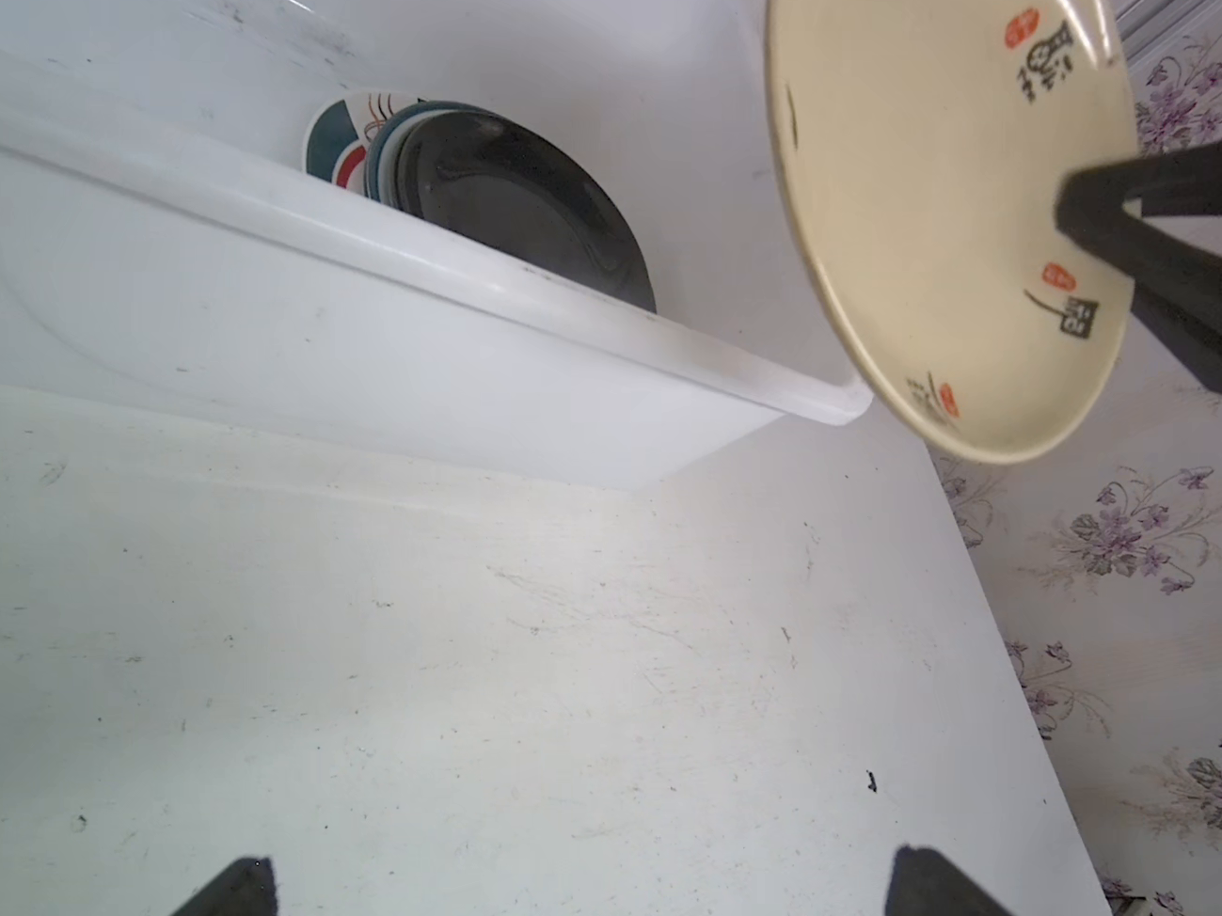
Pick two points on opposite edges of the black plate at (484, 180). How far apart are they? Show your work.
True span ≈ 14.3 cm
Edge pixels: (402, 143), (635, 240)
Apparent span = √((635 - 402)² + (240 - 143)²) = 252 px
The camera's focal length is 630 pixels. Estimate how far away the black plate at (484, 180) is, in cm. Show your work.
Distance = focal length × true span / apparent span = 630 × 14.3 / 252 = 35.8 cm
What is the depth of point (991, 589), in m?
0.730
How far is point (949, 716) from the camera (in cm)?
52.7
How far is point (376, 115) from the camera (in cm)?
34.7
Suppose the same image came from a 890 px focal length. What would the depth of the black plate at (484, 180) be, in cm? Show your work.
Distance = focal length × true span / apparent span = 890 × 14.3 / 252 = 50.5 cm
